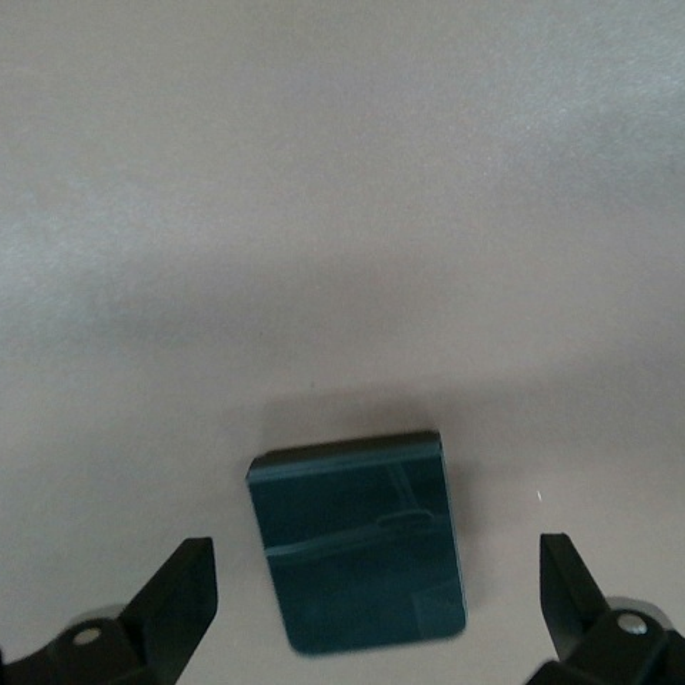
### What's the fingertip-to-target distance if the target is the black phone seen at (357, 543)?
About 0.040 meters

